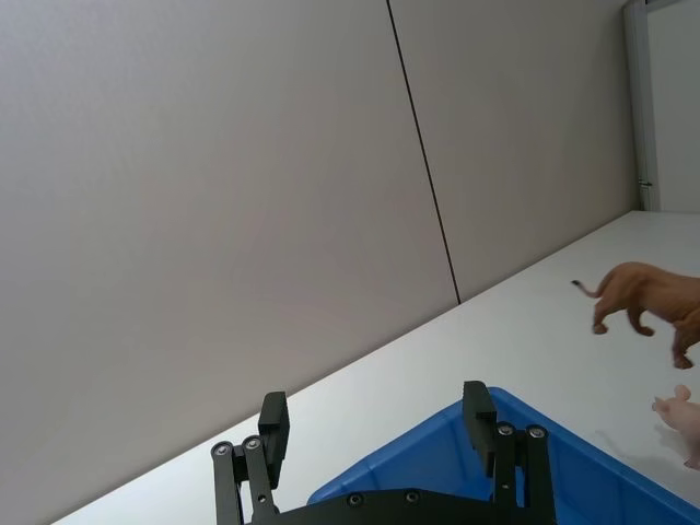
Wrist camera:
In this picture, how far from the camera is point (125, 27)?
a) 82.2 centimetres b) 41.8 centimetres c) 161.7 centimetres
b
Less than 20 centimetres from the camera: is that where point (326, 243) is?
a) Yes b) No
b
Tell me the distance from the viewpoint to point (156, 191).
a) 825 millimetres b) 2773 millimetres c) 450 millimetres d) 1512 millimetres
c
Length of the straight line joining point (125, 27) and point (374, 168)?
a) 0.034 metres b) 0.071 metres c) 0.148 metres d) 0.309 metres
d
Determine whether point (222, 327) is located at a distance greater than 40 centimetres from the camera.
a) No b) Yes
b
